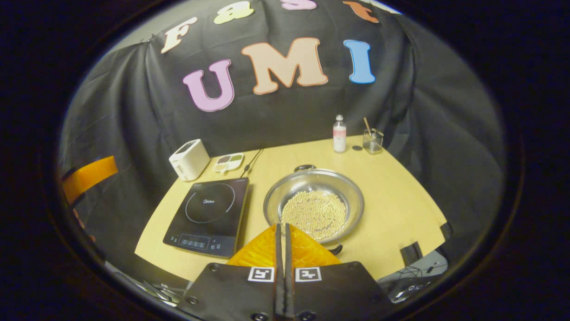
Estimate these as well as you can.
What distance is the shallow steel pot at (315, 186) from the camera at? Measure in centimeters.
47.3

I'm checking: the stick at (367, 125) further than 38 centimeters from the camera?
yep

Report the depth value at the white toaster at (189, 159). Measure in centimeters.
59.8

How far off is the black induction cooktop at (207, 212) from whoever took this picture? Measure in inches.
15.1

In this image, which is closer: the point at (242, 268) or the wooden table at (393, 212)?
point at (242, 268)

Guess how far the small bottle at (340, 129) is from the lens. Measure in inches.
24.0

